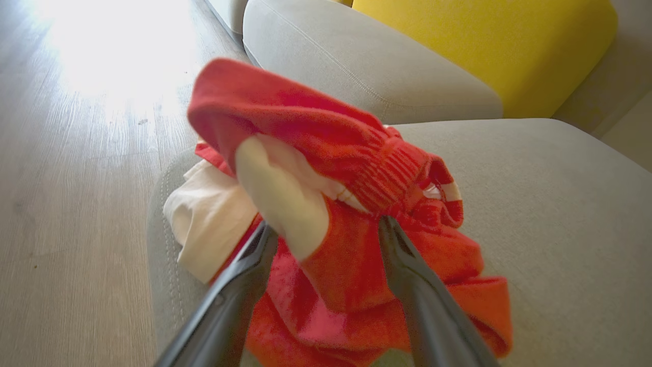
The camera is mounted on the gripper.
| farther from viewpoint point (x=252, y=22) vs point (x=65, y=96) | point (x=252, y=22) |
| point (x=86, y=263) depth from viewpoint (meters) | 0.499 |
| point (x=100, y=87) camera depth (meters) | 0.968 |
| point (x=128, y=174) observed depth (meters) | 0.687 |
| range offset point (x=361, y=46) behind point (x=129, y=212) (meters) | 0.124 |
| 3D dist point (x=129, y=212) to point (x=128, y=174) (meters) | 0.147 |
| point-to-point distance point (x=86, y=263)–point (x=100, y=87) (meters) | 0.827 |
